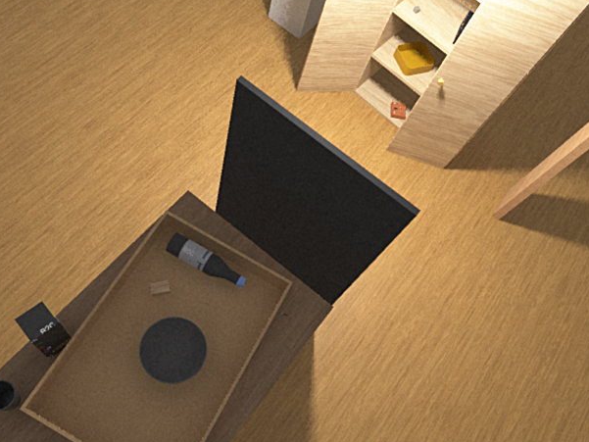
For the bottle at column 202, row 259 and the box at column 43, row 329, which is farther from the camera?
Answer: The bottle
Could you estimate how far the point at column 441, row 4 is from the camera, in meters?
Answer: 2.42 meters
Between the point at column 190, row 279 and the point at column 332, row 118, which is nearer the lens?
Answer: The point at column 190, row 279
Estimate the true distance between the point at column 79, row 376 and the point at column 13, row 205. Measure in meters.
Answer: 1.21 meters
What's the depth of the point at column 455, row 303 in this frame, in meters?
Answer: 2.43 meters
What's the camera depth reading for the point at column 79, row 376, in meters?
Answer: 1.29 meters
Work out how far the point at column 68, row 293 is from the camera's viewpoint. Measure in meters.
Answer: 2.09 meters
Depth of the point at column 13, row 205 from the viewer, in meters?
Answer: 2.20 meters
